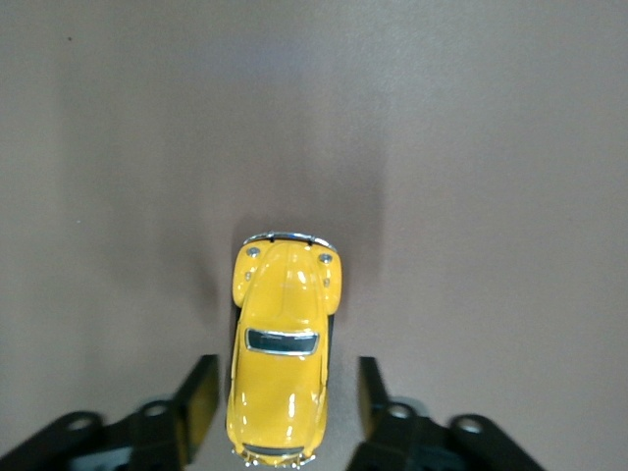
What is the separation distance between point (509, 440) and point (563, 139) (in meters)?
0.136

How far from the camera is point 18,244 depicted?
0.547 feet

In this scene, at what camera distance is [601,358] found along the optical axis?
18.7 centimetres

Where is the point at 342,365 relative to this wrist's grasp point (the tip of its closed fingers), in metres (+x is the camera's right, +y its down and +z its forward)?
(0.023, 0.002, 0.018)

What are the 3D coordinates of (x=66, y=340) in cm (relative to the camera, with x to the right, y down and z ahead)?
(-11.5, 4.8, 17.3)

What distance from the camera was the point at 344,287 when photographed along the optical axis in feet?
0.577

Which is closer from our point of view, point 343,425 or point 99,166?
point 99,166

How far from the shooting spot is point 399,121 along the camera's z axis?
0.546 feet

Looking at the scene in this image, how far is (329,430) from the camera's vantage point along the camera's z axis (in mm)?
186

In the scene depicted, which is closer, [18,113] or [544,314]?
[18,113]

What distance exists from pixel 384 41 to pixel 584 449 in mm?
224

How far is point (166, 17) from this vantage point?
0.157m

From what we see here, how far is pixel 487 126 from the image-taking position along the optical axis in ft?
0.553

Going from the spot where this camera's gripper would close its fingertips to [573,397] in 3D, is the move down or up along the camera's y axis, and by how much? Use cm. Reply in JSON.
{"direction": "down", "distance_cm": 2.1}

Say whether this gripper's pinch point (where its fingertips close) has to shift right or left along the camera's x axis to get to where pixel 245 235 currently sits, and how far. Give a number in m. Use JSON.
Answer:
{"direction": "left", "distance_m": 0.021}

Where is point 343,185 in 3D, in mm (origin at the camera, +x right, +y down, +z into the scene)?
(12, -23, 169)

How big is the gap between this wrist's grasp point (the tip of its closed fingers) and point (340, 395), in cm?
3.5

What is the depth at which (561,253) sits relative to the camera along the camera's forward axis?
178mm

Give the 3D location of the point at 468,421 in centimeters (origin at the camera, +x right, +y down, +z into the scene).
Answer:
(4.2, 5.1, 10.5)

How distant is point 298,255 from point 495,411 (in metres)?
0.130

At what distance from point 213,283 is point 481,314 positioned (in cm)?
12.7

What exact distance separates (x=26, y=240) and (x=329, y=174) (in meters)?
0.138

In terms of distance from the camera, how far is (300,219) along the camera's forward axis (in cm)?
17.1

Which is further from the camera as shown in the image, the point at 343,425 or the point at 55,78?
the point at 343,425

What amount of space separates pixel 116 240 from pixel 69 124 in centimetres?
5.3
